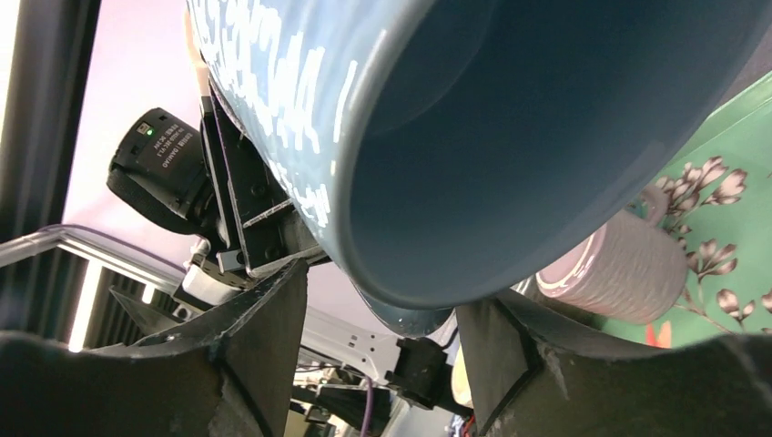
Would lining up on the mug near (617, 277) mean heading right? Yep
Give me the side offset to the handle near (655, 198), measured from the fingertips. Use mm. Roughly 254 millimetres to the right for the handle near (655, 198).
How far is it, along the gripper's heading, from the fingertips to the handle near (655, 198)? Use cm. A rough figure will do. 16 centimetres in the pointing direction.
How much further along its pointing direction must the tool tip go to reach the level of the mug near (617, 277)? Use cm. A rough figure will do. 8 centimetres from the fingertips.
